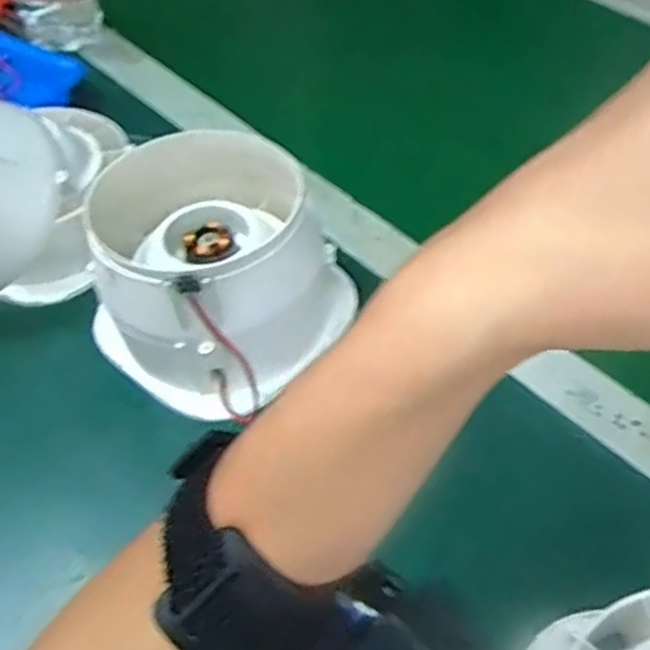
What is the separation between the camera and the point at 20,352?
1.521 ft

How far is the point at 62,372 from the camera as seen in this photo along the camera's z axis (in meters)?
0.447

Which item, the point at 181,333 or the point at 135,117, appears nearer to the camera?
the point at 181,333

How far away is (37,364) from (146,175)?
13.0cm

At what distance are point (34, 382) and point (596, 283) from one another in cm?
37.4

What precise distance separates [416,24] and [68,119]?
0.783 m

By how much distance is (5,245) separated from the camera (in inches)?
17.77

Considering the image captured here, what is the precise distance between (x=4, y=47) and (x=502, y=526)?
588 mm

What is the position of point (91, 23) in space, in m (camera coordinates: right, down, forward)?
(-0.206, -0.274, 0.684)

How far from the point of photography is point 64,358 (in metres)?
0.451

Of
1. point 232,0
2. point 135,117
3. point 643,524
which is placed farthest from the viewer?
point 232,0

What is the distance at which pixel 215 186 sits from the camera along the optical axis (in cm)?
45.4

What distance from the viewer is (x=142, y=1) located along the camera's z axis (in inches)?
33.15

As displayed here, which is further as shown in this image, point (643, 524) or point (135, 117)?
point (135, 117)

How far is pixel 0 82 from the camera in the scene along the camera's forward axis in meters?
0.643

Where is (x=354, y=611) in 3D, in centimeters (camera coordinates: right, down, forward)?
(1.0, 8.4, 21.5)

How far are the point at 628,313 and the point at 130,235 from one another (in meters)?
0.344

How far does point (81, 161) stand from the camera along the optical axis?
48.7 centimetres

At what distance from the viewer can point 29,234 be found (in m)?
0.456

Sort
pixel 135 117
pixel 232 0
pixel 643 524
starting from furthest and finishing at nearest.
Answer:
pixel 232 0 → pixel 135 117 → pixel 643 524

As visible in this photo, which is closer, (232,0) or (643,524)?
(643,524)

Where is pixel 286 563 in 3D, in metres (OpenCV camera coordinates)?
(-0.009, 0.065, 0.200)
